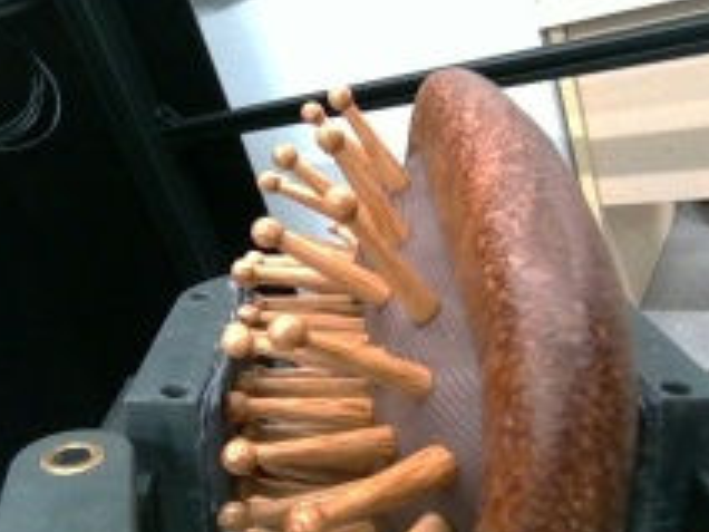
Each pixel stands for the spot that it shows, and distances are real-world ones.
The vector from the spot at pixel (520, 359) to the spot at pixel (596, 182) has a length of 138.8 centimetres.
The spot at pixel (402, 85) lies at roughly 107.4 centimetres from the camera.
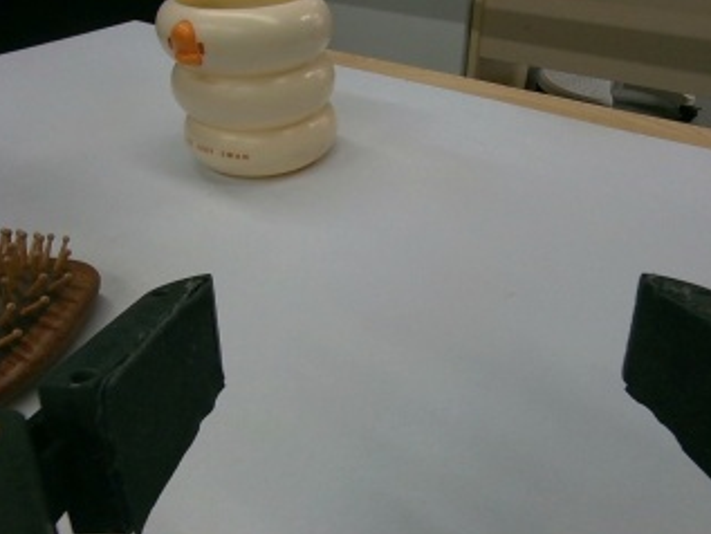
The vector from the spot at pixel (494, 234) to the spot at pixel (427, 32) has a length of 137.7 centimetres.
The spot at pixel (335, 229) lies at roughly 27.3 centimetres from the camera.
